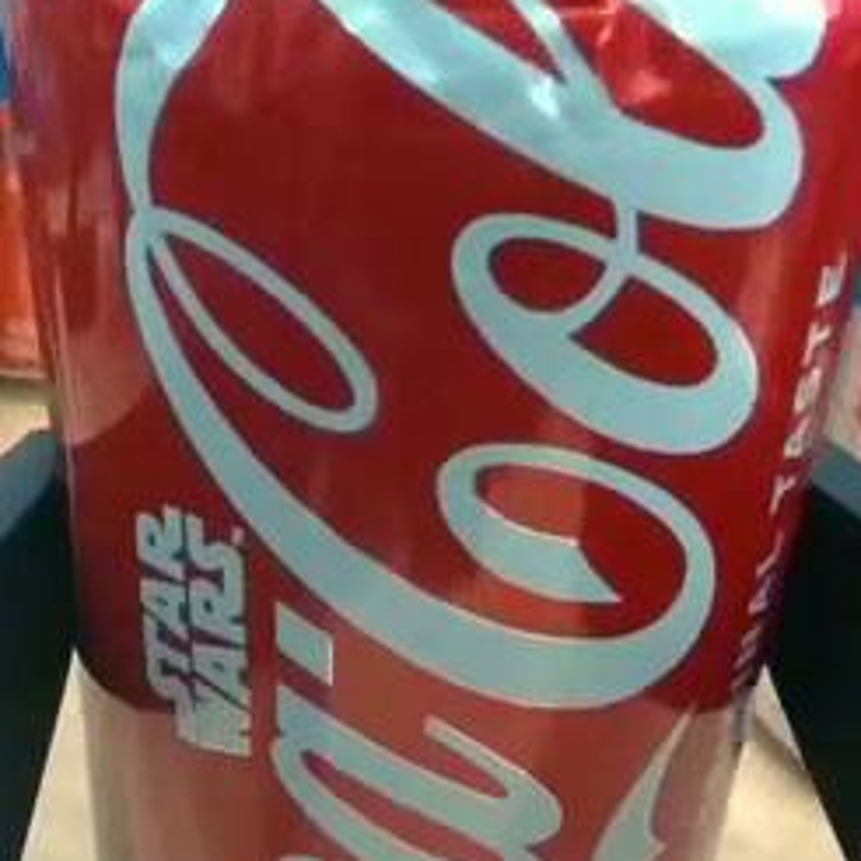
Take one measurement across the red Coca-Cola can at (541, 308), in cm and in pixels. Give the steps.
Actual size ≈ 5.6 cm
Opposite edges: (40, 308), (845, 308)
Apparent size = 845 - 40 = 805 px
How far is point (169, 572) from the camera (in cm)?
8.3
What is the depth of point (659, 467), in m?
0.073
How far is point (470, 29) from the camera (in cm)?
6.2
